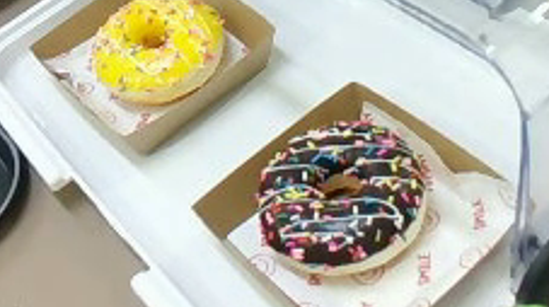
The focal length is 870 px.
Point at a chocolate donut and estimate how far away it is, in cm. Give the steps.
Location: (342, 194)
Opposite edges: (259, 197), (424, 197)
Size in pixels = 424 - 259 = 165 px
Real size ≈ 8.8 cm
Distance = focal length * real size / size in pixels = 870 * 8.8 / 165 = 46.4 cm
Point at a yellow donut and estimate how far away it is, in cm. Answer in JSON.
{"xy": [160, 44], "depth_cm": 60.4}
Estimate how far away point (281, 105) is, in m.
0.563
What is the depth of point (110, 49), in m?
0.595
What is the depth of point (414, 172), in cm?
45.7
